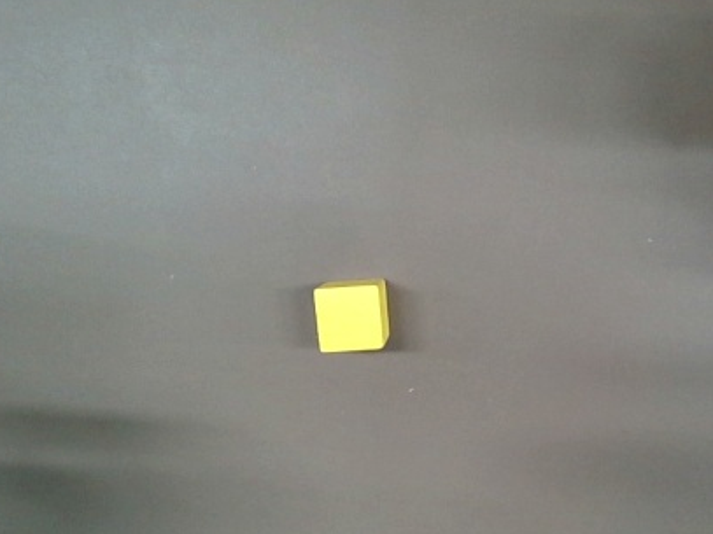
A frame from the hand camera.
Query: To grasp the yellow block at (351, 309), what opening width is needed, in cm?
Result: 5.3cm
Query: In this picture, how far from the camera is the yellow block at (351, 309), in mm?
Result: 513mm
